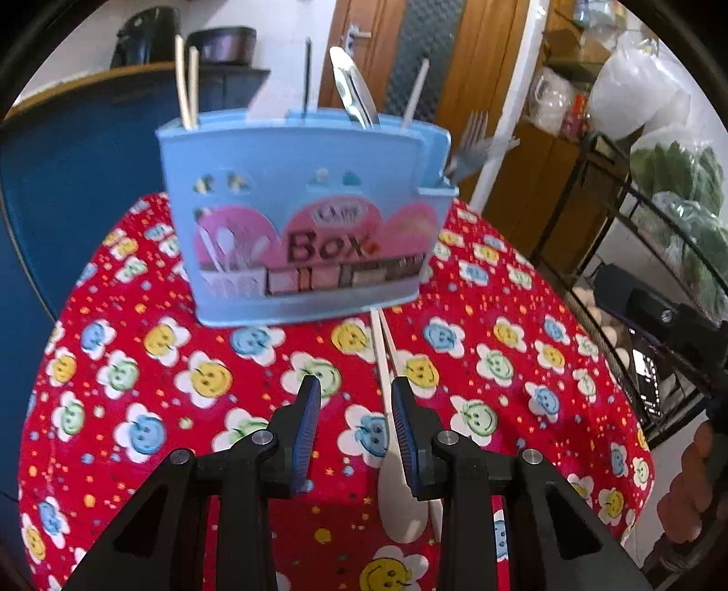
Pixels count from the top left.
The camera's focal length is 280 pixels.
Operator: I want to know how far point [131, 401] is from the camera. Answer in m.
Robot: ~0.135 metres
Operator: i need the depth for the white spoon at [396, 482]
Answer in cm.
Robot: ~13.5 centimetres
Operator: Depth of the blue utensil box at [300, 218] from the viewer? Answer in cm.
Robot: ~14.8 centimetres
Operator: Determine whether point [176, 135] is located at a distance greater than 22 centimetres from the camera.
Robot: no
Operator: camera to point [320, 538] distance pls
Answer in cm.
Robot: ~10.8 centimetres
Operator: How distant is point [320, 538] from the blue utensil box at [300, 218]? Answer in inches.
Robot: ~6.8 inches
